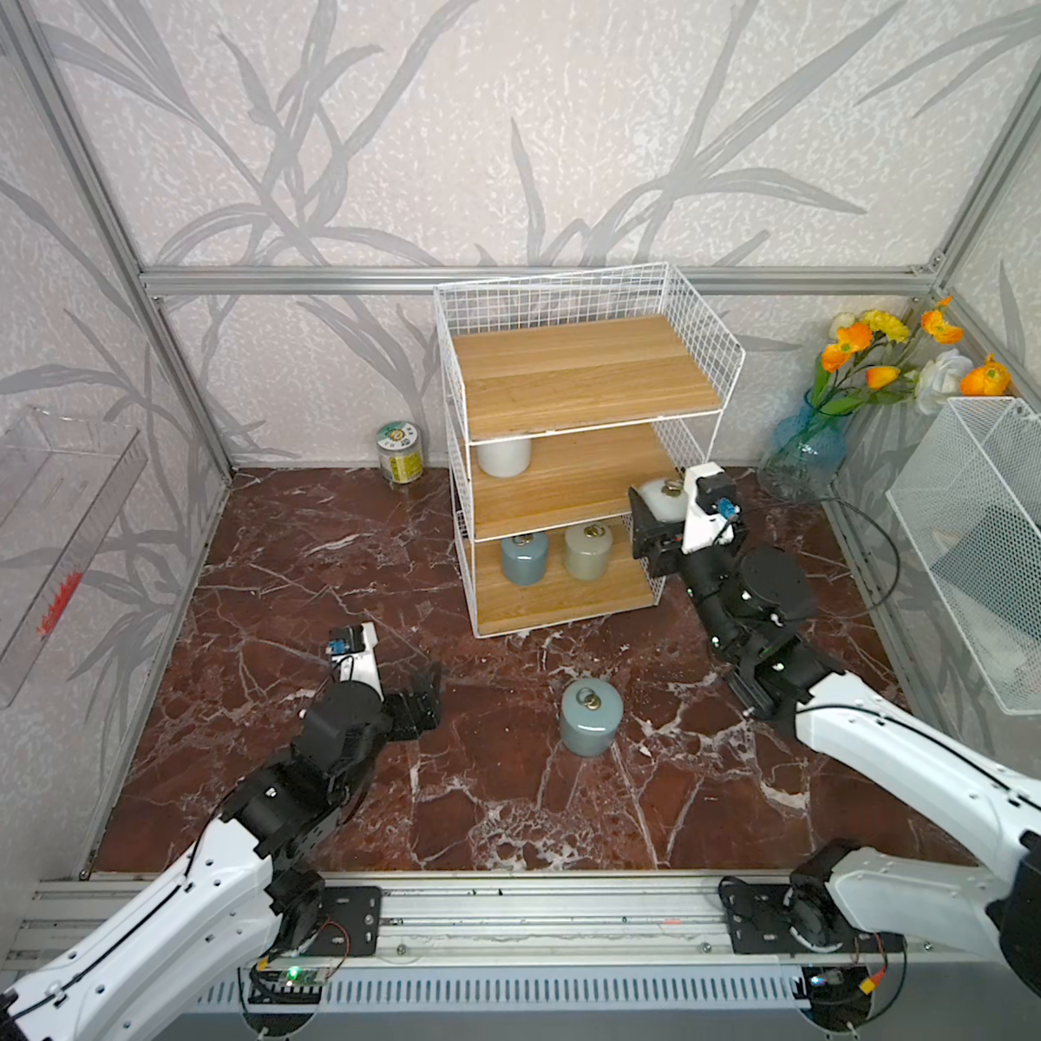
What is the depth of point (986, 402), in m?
0.801
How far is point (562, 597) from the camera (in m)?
1.036
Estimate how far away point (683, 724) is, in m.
0.909
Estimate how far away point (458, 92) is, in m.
0.795
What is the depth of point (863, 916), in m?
0.619
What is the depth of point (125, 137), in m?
0.824
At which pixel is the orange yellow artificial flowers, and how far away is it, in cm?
(872, 357), 104.2 cm
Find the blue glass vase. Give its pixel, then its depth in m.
(801, 465), 1.135 m
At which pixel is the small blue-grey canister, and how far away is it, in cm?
(526, 554), 99.9 cm
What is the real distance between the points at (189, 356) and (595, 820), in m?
0.957
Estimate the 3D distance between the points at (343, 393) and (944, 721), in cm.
110.0
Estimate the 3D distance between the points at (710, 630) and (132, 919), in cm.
54.4
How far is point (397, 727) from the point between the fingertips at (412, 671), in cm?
10.2
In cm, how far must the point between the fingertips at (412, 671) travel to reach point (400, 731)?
10.3
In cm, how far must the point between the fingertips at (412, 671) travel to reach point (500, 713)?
17.7
